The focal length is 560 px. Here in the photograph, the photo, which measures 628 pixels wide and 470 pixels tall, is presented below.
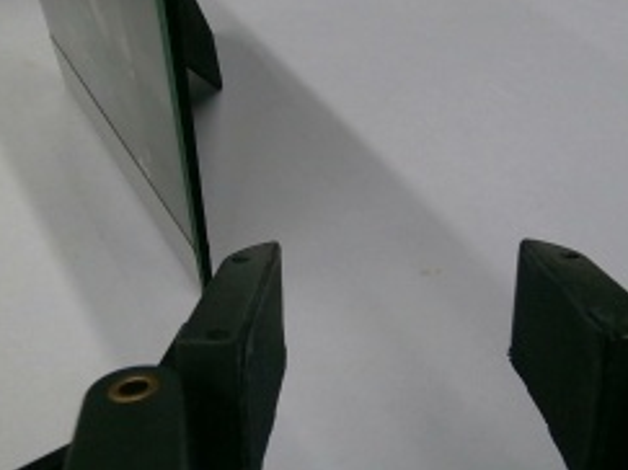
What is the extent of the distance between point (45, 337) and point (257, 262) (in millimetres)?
161

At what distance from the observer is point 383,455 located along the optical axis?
18.7cm

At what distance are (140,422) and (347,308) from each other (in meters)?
0.16

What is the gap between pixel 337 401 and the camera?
7.81 inches

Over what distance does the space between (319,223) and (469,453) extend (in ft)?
0.36

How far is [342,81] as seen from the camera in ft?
0.94

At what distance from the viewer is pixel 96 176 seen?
264 mm

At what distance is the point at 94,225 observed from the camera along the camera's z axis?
0.25 m

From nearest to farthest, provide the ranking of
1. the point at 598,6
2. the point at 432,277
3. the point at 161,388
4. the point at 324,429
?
the point at 161,388 < the point at 324,429 < the point at 432,277 < the point at 598,6

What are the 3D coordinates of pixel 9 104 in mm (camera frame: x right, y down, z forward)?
(-154, -66, 296)

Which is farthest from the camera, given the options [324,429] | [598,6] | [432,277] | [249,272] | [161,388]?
[598,6]

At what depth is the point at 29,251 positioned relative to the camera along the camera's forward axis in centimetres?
24.4

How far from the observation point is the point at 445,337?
208mm

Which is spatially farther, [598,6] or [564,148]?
[598,6]

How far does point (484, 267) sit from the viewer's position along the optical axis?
0.729ft

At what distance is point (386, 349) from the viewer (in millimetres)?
207

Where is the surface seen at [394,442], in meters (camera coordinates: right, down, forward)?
(0.028, 0.071, 0.188)

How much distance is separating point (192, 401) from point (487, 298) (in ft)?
0.54

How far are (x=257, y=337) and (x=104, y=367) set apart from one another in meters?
0.15

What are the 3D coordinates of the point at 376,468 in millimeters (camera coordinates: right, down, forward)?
(21, 78, 184)

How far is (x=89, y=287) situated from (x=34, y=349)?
0.03 meters

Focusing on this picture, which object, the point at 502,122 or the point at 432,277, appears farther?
the point at 502,122

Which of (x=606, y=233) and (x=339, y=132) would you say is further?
(x=339, y=132)
